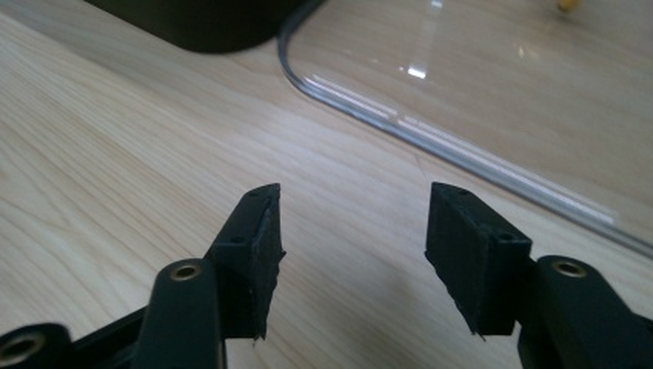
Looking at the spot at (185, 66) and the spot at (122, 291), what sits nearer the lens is the spot at (122, 291).
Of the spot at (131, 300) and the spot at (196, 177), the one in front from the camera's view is the spot at (131, 300).
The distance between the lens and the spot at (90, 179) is 14.2 cm.
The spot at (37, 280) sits 12.2 cm from the camera.
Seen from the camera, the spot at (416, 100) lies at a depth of 16.2 cm.
